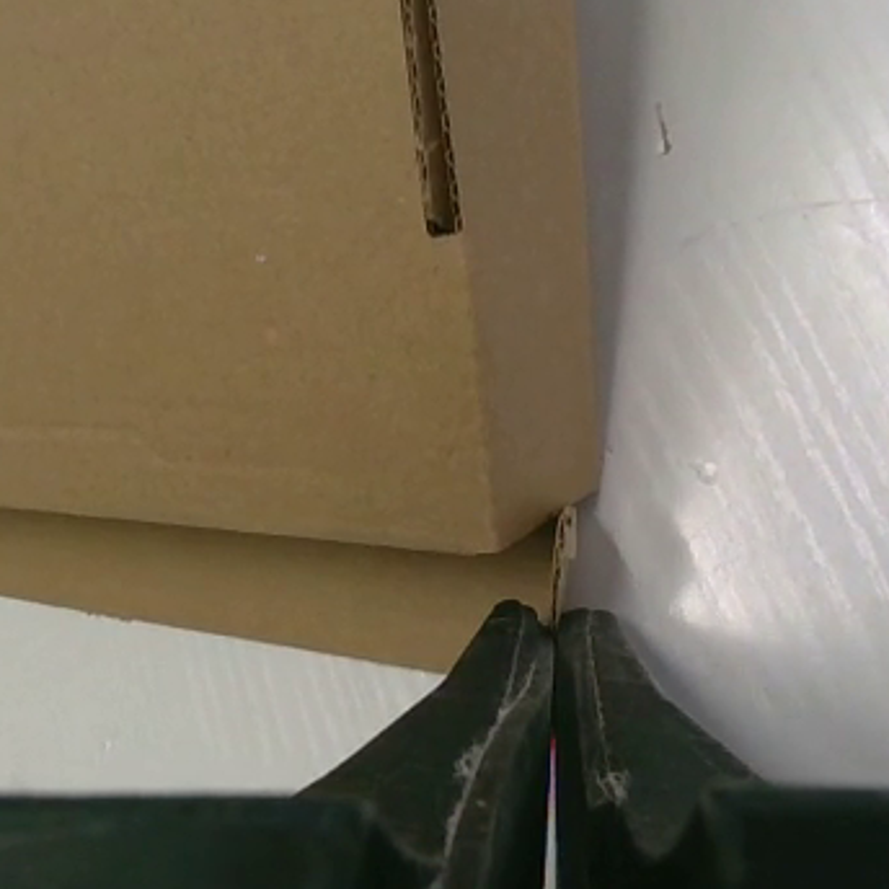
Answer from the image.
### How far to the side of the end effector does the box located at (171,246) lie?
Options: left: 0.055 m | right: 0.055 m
left: 0.055 m

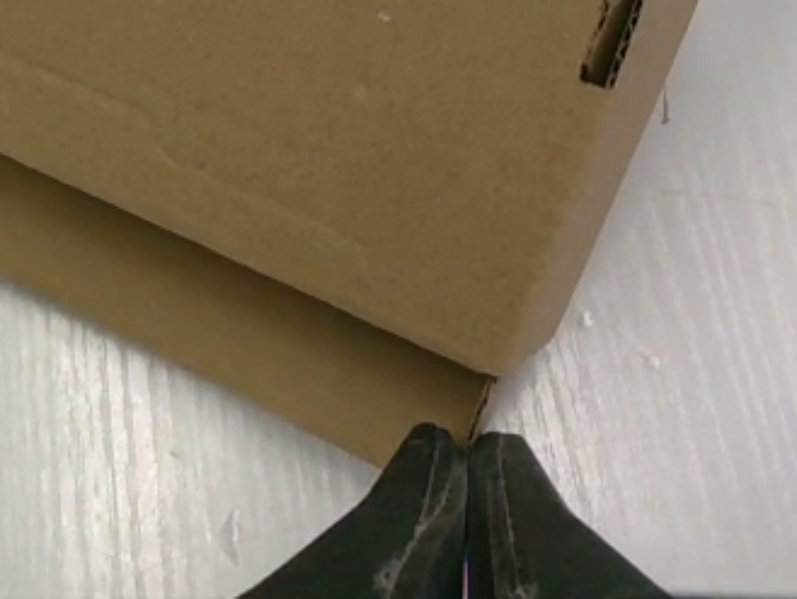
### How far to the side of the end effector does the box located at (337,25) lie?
left: 0.018 m

